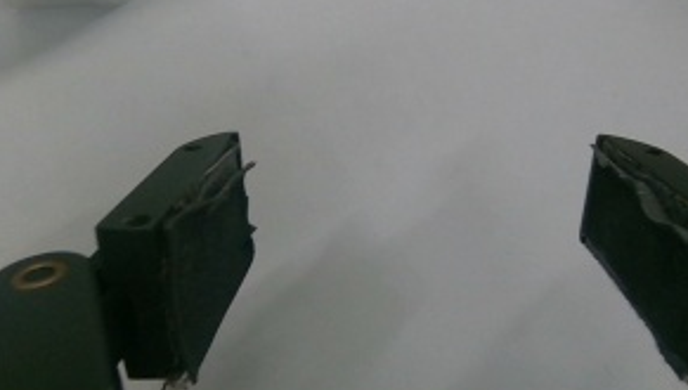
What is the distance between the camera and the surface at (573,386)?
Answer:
approx. 12.0 centimeters
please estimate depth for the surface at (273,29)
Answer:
approx. 16.9 centimeters
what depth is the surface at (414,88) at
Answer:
approx. 16.1 centimeters
